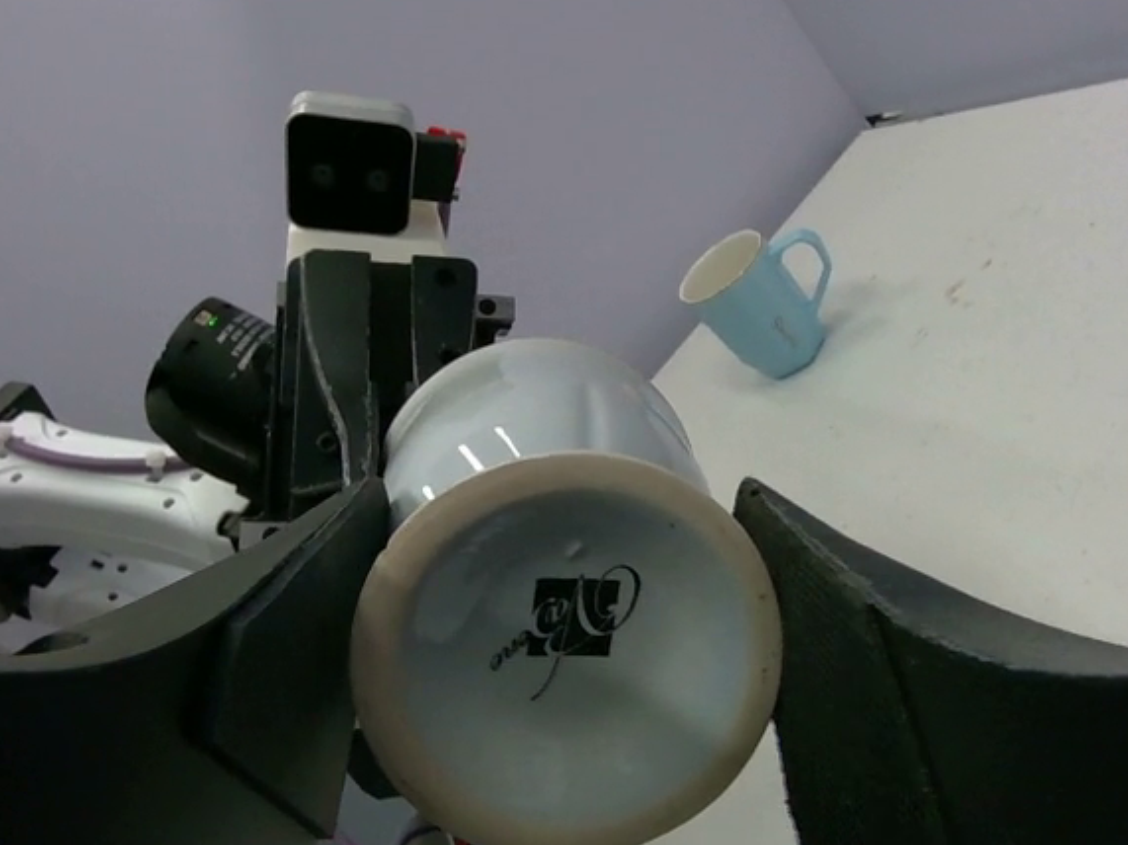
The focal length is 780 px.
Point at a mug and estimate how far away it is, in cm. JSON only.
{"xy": [569, 632], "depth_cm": 11.3}
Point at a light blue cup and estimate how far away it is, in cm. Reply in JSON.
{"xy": [739, 287], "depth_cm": 60.0}
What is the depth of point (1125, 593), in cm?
35.5
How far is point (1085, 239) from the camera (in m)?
0.523
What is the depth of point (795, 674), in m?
0.116
